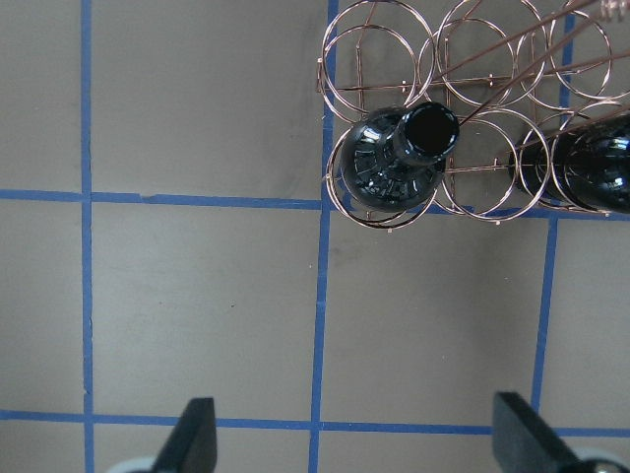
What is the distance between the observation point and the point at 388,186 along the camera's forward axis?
0.958 ft

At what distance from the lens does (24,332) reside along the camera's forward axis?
47.6 cm

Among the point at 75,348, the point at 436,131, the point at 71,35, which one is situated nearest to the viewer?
the point at 436,131

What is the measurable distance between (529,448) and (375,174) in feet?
0.638

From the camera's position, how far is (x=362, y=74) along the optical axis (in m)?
0.452

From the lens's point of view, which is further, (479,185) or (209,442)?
(479,185)

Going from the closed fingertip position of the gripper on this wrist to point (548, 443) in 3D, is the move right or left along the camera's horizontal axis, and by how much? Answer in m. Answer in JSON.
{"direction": "right", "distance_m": 0.046}

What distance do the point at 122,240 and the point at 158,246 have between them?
3.8 cm

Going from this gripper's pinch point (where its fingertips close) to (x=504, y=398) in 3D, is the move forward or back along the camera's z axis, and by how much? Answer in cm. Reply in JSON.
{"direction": "back", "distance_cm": 2.0}

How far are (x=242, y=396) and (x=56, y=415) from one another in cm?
20.2

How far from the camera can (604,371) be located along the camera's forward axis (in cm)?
48.7

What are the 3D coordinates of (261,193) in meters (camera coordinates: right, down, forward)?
(-0.060, -0.041, 0.464)

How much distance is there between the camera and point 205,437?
132 mm

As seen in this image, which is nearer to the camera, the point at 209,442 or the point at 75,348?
the point at 209,442

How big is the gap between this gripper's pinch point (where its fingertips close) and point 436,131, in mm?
126

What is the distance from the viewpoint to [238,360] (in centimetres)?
48.2

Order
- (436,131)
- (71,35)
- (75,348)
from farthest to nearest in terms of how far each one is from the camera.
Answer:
(75,348) → (71,35) → (436,131)

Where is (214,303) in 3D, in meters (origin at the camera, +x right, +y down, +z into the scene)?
(-0.111, 0.073, 0.475)

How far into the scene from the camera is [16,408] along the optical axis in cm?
48.5

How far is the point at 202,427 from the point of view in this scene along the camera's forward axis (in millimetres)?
129

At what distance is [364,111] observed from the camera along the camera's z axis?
1.454 ft

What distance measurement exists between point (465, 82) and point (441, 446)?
0.385 metres

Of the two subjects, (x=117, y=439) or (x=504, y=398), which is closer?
(x=504, y=398)

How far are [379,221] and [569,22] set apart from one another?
0.278 meters

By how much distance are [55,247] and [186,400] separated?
0.210 metres

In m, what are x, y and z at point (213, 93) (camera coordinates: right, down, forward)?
(-0.107, -0.139, 0.452)

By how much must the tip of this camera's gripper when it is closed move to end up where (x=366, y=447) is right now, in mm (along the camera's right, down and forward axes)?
(39, 173, 335)
